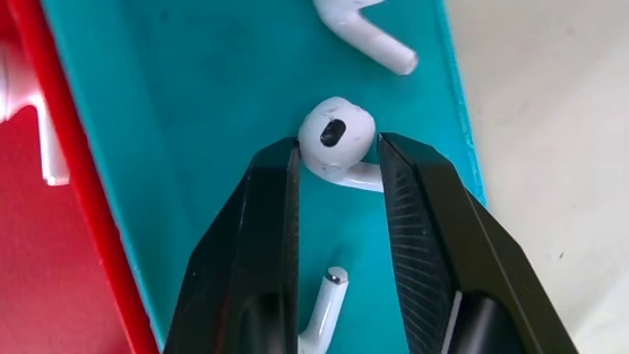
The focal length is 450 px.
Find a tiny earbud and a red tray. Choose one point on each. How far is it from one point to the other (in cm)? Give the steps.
Tiny earbud: pixel (336, 135), depth ≈ 9.7 cm
Red tray: pixel (40, 322), depth ≈ 11.2 cm
Gap across the image ≈ 9.0 cm
Depth gap = 11.2 − 9.7 = 1.5 cm
Total distance = √(gap across the image² + depth gap²) = √(9.0² + 1.5²) = 9.1 cm
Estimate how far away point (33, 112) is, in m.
0.104
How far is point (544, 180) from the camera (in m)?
0.124
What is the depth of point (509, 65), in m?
0.118
